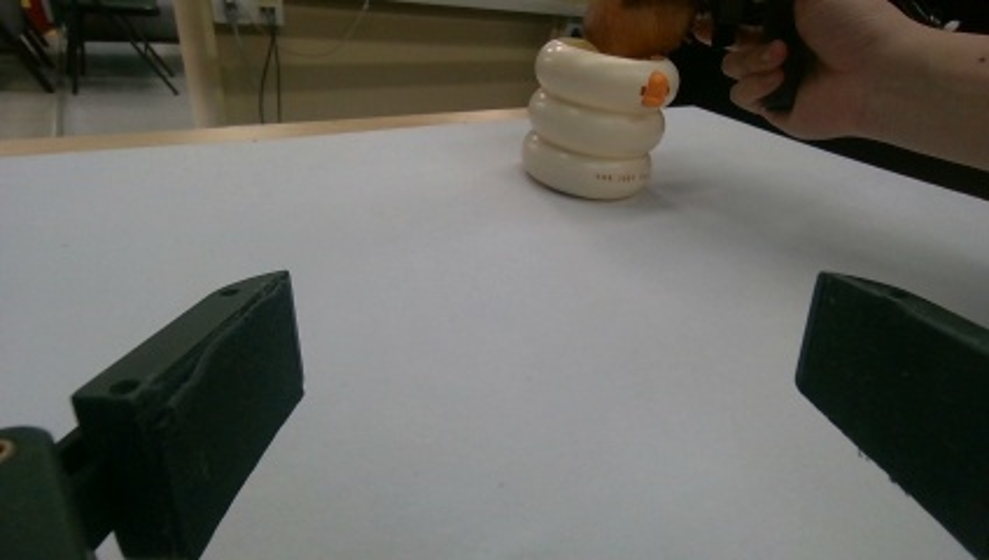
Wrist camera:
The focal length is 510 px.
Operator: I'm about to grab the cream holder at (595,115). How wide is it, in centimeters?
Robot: 9.8 cm
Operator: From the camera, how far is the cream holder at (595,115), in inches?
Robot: 13.5 in
